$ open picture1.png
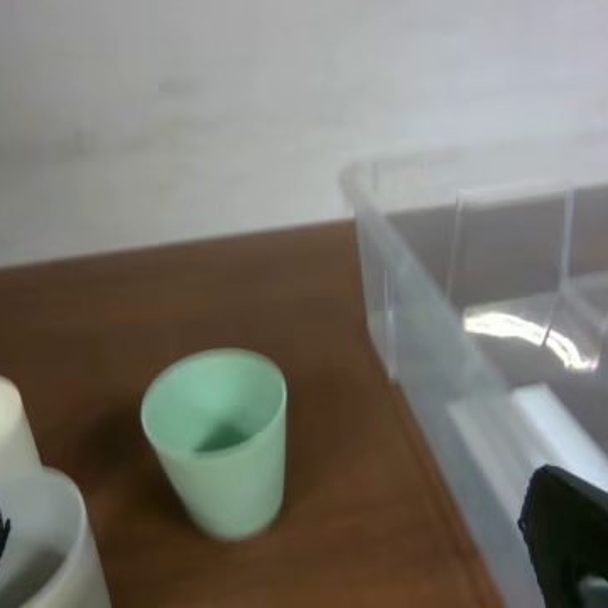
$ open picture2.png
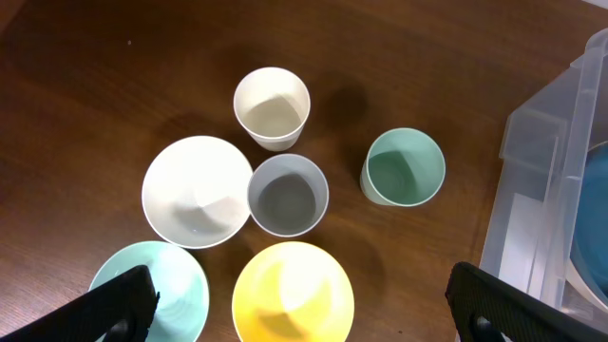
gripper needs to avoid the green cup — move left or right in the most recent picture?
left
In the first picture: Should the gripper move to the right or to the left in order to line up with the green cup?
left
